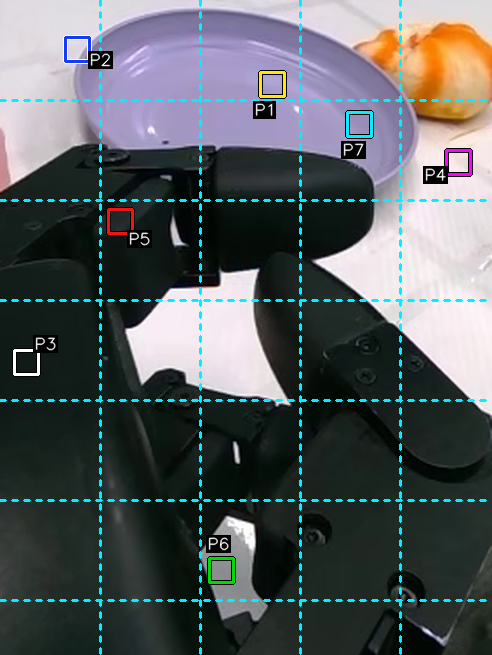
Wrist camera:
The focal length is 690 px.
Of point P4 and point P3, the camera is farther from point P4.
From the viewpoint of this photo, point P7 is 42 cm away.
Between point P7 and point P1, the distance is 7 cm.
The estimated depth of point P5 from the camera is 12 cm.
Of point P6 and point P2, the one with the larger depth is point P2.
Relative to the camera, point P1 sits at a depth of 44 cm.
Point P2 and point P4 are 25 cm apart.
